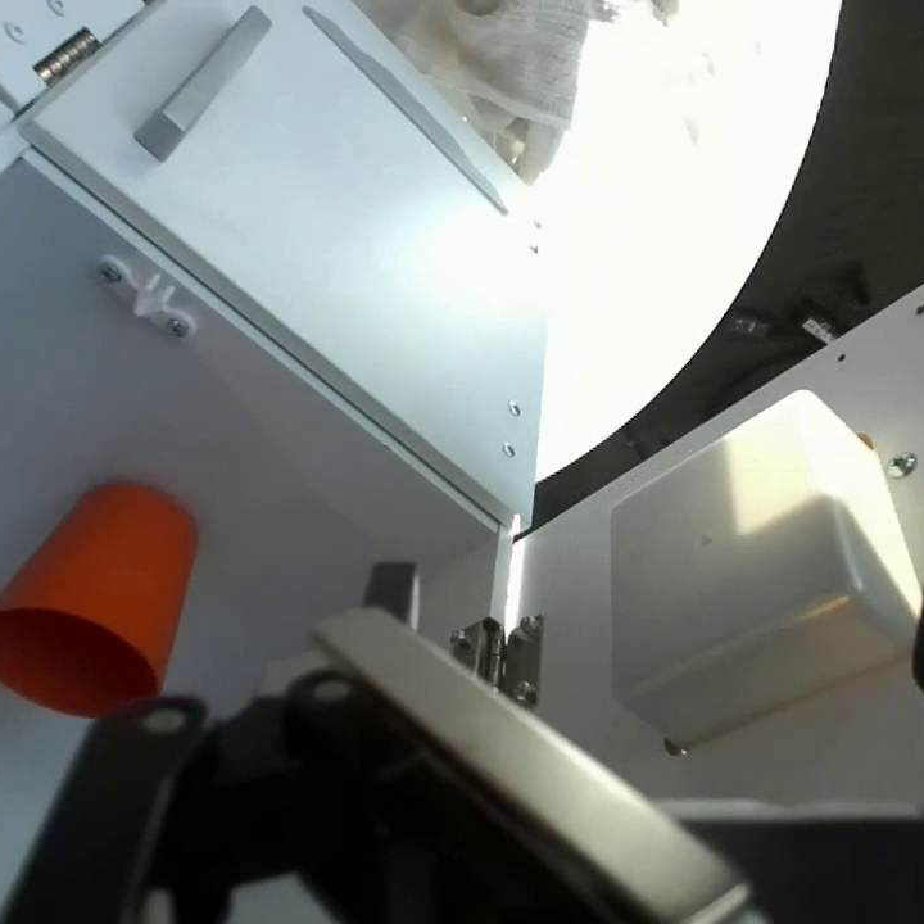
- Before the grasp: does the orange-red cup fit within a 40 millimeters grip aperture? Return JSON.
- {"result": false}
